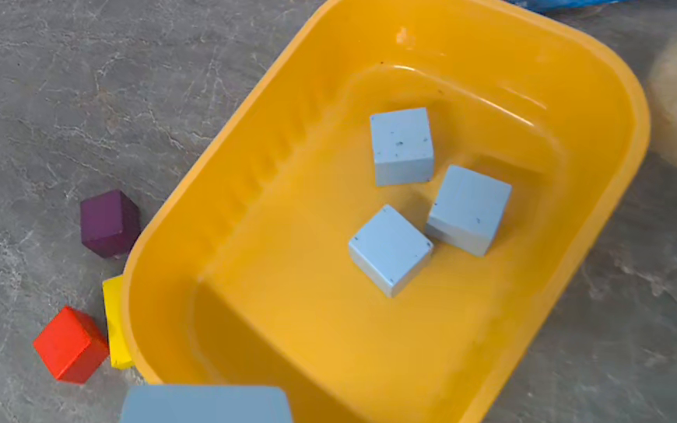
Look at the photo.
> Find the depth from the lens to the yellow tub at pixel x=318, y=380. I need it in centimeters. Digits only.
29.1
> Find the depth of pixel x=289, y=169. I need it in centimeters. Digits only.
33.2
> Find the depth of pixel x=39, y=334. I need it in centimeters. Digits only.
31.3
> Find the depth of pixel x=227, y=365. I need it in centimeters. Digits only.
29.6
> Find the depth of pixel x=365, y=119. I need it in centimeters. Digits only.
34.0
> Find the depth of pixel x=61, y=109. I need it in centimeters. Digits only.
37.4
